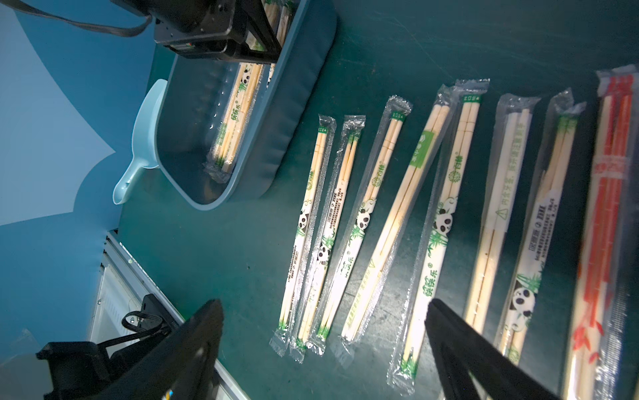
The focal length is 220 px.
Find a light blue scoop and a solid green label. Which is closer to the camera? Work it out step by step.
Light blue scoop: at (143, 139), depth ≈ 39.3 cm
Solid green label: at (427, 136), depth ≈ 17.7 cm
Compare the depths: 17.7 < 39.3
Closer to the camera: solid green label
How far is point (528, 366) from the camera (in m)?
0.142
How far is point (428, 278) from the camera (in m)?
0.170
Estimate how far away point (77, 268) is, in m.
0.469
